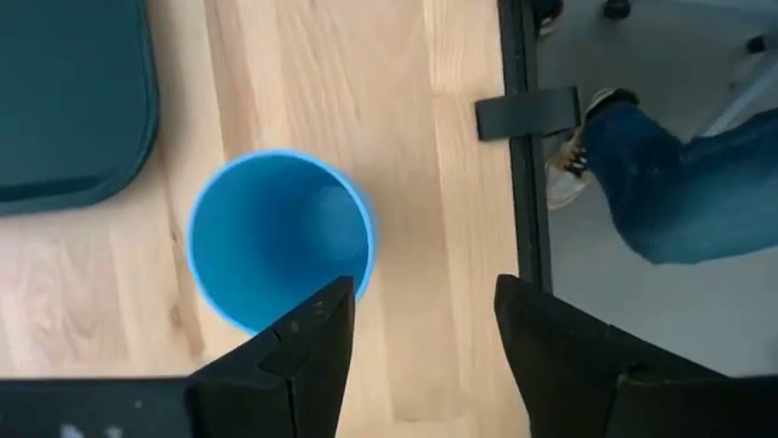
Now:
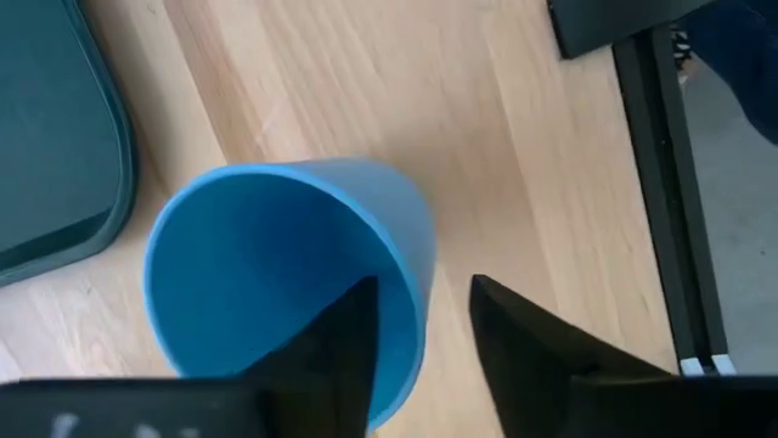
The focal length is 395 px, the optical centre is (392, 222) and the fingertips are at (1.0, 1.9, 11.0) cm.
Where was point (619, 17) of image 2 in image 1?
[515, 122]
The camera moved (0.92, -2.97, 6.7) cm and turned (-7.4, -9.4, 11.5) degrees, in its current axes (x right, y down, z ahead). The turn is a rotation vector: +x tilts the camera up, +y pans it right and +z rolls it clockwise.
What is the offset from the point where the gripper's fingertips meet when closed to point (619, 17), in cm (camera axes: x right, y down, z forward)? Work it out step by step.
Match in image 1: (515, 122)
Lens distortion: small
With the camera's turn undone = (515, 122) rotated by (7.4, 9.4, -11.5) degrees = (567, 24)
Parallax in x = 567 - 619 = -52 px
Pixels from centre = 567 - 392 = 175 px
Depth = (focal length * move right - pixels from centre * move ahead) / parallax = (395 * 0.92 - 175 * 6.7) / (-52) = (363.4 - 1172.5) / (-52) = -809.1 / (-52) = 15.6 cm
Right of the camera ≈ 9.1 cm
Down from the camera ≈ -8.3 cm
From the fingertips = (right, down, depth) - fingertips = (9.1, -8.3, 15.6) - (1.0, 1.9, 11.0) = (8.1, -10.2, 4.6) cm
Between the fingers? no
